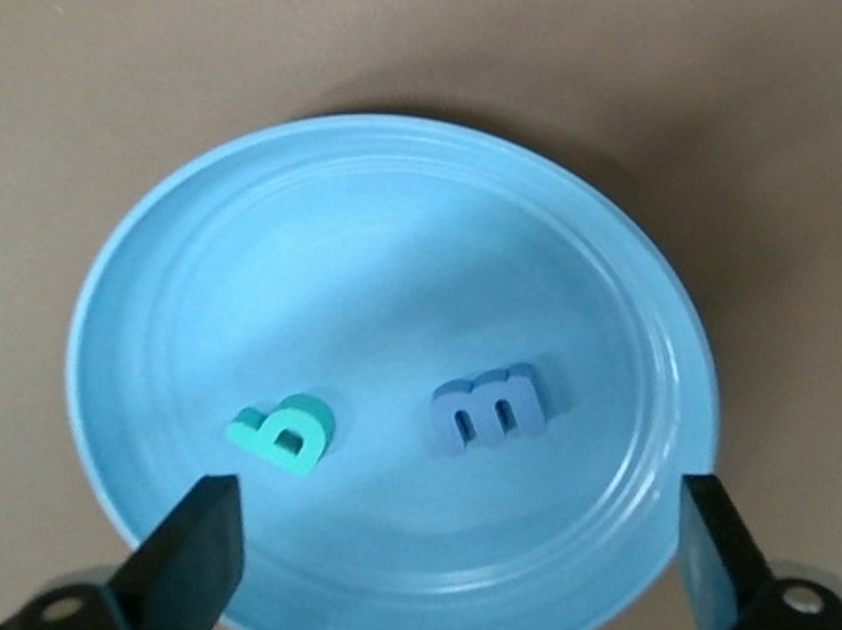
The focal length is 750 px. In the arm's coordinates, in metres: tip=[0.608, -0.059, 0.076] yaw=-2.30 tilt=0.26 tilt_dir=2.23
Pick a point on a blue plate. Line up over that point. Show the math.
Blue plate: pixel (177, 260)
Spot straight below the gripper: (488, 322)
Gap right in the picture ≈ -0.094 m
Gap up in the picture ≈ 0.024 m
Picture right, in the arm's axes = (cos(yaw), sin(yaw)) = (cos(-2.30), sin(-2.30)) = (-0.666, -0.746)
Picture up, in the arm's axes = (-sin(yaw), cos(yaw)) = (0.746, -0.666)
Move = gap right × picture right + gap up × picture up = -0.094 × (-0.666, -0.746) + 0.024 × (0.746, -0.666) = (0.081, 0.054) m
Target = tip + move = (0.608, -0.059) + (0.081, 0.054) = (0.689, -0.005) m
Distance to move = √(0.081² + 0.054²) = 0.097 m
Lined up to begin with (within 0.02 m)? 0.097 ≥ 0.02, so no
